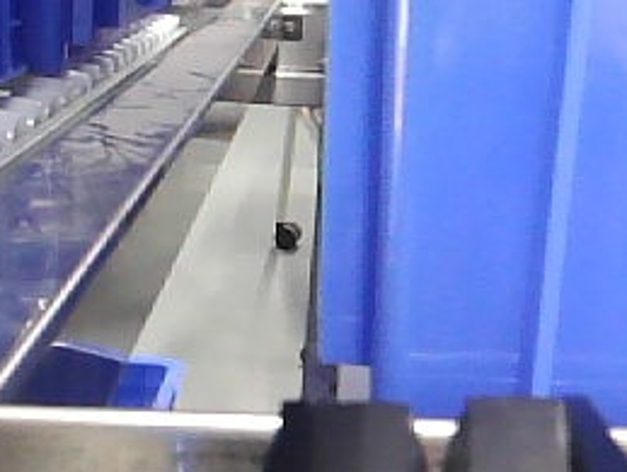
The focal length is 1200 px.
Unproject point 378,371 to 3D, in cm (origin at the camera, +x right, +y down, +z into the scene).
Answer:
(1.2, 2.5, 21.7)

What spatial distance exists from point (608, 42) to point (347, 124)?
4.8 cm

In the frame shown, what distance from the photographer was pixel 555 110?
19.8cm

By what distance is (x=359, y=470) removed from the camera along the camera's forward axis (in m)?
0.098

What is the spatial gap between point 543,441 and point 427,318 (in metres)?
0.111

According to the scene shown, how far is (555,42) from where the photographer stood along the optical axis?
7.67 inches

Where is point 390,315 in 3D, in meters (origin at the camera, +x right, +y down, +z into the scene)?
(0.014, 0.014, 0.213)

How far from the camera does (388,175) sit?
0.205m

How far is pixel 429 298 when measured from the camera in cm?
21.2

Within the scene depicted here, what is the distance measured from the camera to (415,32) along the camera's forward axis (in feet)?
0.647

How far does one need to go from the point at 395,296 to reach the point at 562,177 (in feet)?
0.119

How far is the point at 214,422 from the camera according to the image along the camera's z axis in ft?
0.660

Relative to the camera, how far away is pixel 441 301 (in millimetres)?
212

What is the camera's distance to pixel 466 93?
0.656 ft

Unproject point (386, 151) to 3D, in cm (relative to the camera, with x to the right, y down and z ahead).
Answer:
(1.2, -1.5, 20.5)
